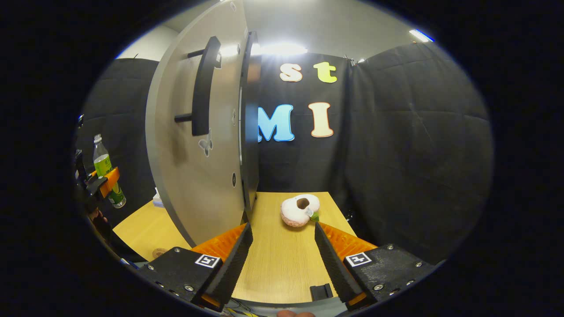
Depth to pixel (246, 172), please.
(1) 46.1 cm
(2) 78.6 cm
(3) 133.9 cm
(1)
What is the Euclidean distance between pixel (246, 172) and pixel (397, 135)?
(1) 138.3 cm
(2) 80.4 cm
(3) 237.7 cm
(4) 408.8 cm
(2)
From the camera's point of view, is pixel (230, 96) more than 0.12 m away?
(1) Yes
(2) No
(1)
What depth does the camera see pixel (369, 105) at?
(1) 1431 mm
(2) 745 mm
(2)
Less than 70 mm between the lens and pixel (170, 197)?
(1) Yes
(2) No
(2)
